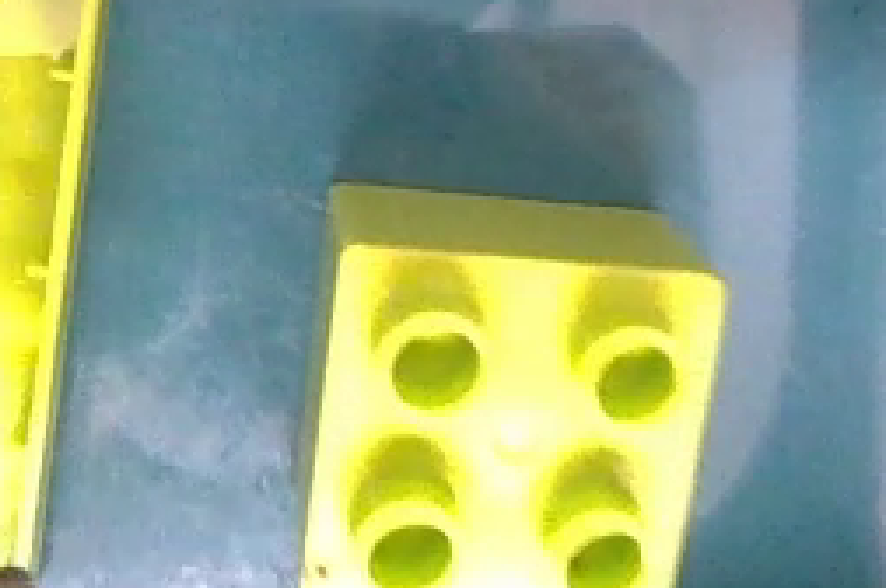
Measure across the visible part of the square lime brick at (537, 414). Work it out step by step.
Actual span ~ 3.1 cm
Opposite edges: (321, 395), (705, 430)
Apparent span = sqrt((705 - 321)**2 + (430 - 395)**2) = 386 px
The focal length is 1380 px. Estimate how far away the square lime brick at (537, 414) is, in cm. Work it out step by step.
Distance from the camera = focal length * actual span / apparent span = 1380 * 3.1 / 386 = 11.1 cm
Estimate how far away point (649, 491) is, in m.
0.111
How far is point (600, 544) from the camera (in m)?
0.113
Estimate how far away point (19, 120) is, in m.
0.109
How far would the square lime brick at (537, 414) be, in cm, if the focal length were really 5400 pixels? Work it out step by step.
Distance from the camera = focal length * actual span / apparent span = 5400 * 3.1 / 386 = 43.4 cm
